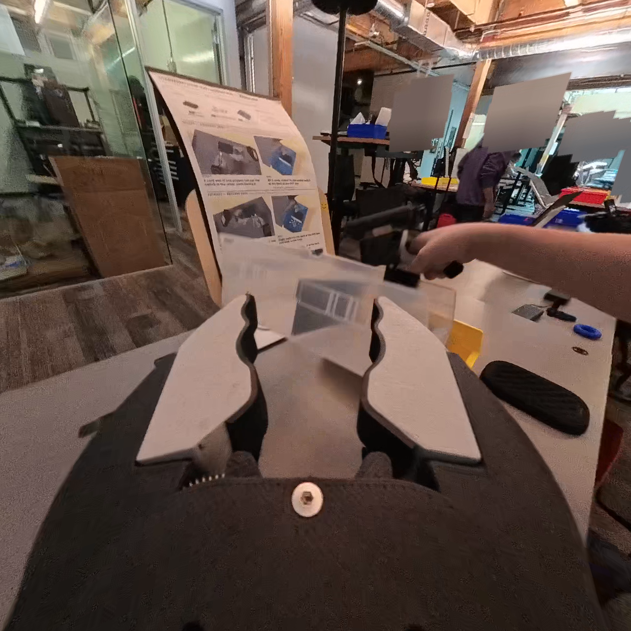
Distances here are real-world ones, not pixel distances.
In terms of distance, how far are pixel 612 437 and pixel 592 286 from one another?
4.027 ft

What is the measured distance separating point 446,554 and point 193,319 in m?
2.11

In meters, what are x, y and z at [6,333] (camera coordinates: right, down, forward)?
(-1.954, 0.115, 1.673)

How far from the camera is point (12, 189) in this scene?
2.74 meters

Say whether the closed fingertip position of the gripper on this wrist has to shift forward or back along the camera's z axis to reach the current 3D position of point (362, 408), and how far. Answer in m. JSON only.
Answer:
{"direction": "back", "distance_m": 0.072}

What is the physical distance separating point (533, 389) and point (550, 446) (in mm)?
123

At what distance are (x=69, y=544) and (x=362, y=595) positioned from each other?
5.2cm

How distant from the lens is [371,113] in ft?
7.36

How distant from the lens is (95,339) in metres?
1.68

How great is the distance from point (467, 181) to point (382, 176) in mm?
1521

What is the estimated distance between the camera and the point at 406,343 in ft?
0.31

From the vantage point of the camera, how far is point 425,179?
425.1 centimetres

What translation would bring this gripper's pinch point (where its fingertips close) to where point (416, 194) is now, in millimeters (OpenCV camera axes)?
(1645, -1956, 4151)

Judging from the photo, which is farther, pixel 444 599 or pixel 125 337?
pixel 125 337

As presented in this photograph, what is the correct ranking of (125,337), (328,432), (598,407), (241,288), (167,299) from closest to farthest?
(241,288)
(328,432)
(598,407)
(125,337)
(167,299)

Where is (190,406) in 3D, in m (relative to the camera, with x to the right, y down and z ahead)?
(-0.034, 0.025, 0.072)

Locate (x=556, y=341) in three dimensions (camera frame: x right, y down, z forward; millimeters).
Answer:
(685, 73, 751)

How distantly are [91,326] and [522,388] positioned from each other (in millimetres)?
2319

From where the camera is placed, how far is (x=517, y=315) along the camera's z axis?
863 mm

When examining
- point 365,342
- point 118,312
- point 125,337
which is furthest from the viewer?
point 118,312

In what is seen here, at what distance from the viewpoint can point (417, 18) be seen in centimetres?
375.5

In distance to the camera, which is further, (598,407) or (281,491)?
(598,407)

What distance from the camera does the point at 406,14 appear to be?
361.4 cm

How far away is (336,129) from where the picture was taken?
6.344 ft

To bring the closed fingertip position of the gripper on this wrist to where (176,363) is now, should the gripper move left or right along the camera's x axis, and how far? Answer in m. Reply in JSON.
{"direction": "left", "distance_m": 0.045}

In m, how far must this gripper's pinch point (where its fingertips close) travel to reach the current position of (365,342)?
0.13

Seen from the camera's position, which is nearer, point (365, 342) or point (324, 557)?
point (324, 557)
